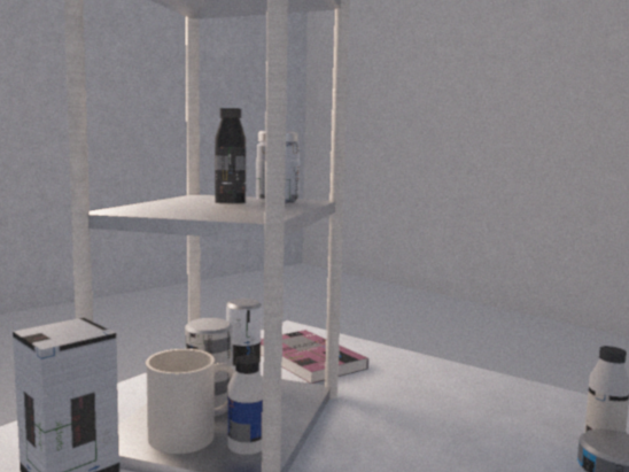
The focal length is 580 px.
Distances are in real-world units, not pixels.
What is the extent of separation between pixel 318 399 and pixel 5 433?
436mm

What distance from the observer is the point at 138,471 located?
68.1 cm

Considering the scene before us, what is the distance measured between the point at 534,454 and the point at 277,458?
0.356m

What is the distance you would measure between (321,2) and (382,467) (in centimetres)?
60.7

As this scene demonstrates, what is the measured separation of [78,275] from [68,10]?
0.292 m

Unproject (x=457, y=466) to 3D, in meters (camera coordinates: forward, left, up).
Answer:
(0.735, -0.174, -0.282)

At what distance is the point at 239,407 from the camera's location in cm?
69.4

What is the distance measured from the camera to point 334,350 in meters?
0.897

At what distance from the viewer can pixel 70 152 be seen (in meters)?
0.633

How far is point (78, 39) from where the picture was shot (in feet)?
2.020

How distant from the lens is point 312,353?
1.047 m

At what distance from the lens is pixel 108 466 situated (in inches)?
22.74

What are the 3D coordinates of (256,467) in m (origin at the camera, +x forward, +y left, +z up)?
(0.674, 0.068, -0.269)

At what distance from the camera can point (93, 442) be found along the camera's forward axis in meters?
0.562

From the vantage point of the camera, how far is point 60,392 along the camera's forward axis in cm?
52.9

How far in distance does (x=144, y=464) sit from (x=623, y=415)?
0.603 meters

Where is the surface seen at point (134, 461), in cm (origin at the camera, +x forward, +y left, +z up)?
(68.0, 21.4, -26.8)
